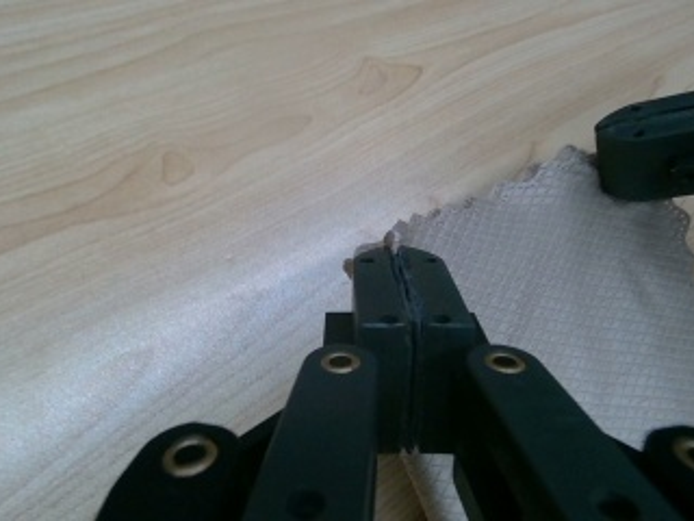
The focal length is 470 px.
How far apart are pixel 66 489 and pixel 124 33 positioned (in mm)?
175

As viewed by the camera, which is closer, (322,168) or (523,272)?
(523,272)

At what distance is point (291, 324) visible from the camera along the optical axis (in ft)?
0.494

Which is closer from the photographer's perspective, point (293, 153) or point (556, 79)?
point (293, 153)

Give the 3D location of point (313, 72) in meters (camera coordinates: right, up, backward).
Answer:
(-0.015, 0.084, -0.210)

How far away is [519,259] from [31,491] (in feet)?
0.480

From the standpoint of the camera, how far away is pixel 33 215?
0.151 meters

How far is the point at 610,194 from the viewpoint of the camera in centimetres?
14.8

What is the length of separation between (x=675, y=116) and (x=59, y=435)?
0.624 feet

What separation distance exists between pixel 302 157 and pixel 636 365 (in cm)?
13.6

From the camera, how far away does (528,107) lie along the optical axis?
0.744 ft

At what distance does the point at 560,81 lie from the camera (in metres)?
0.242

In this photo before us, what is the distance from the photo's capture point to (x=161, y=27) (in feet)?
0.672

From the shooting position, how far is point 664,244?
6.91 inches

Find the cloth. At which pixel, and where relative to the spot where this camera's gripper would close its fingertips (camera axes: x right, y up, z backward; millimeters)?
(580, 283), offset (67, 0, -41)

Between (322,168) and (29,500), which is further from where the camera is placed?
(322,168)

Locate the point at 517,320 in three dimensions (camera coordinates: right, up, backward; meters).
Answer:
(0.053, -0.019, -0.146)

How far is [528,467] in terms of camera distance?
0.052 meters
